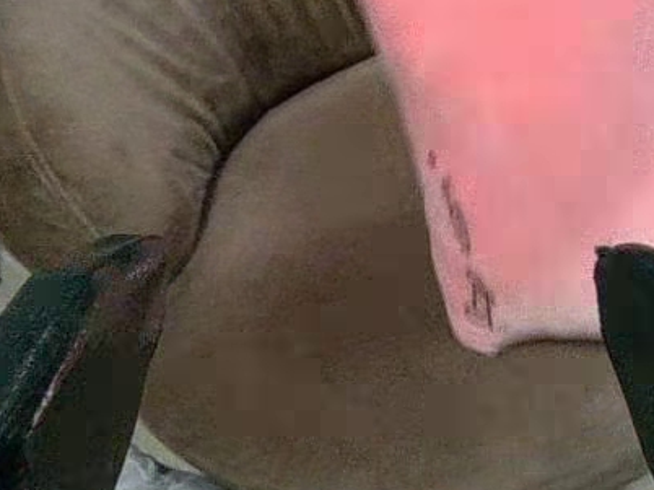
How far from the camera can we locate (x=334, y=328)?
1.879 feet

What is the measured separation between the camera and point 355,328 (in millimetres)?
567

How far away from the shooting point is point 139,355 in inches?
3.61

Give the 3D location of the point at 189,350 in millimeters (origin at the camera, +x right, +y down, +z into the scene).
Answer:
(-126, 97, 614)

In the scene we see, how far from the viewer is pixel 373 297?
1.887ft

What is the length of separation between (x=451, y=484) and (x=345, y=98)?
42.6 cm

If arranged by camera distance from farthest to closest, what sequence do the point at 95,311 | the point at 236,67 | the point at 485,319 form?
the point at 236,67 → the point at 485,319 → the point at 95,311

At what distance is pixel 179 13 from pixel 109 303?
2.070 feet

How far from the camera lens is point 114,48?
596 mm

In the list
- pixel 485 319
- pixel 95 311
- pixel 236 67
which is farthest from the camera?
pixel 236 67

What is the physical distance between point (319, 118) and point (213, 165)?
12.9cm

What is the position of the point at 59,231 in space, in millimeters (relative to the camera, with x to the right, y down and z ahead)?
(-223, -11, 549)

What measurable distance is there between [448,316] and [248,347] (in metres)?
0.178

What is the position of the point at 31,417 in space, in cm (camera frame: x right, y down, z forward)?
(-2.8, 1.6, 6.3)

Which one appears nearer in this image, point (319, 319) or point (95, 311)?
point (95, 311)

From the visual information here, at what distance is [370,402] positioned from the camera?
0.541m

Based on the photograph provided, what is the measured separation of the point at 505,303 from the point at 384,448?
152 millimetres

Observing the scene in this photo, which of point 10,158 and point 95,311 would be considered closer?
point 95,311

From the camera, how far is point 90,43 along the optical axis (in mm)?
577

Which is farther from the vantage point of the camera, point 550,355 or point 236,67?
point 236,67

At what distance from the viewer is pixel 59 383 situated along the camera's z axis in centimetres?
6.7

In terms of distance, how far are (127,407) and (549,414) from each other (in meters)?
0.478

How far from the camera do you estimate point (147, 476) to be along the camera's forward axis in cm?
59.8
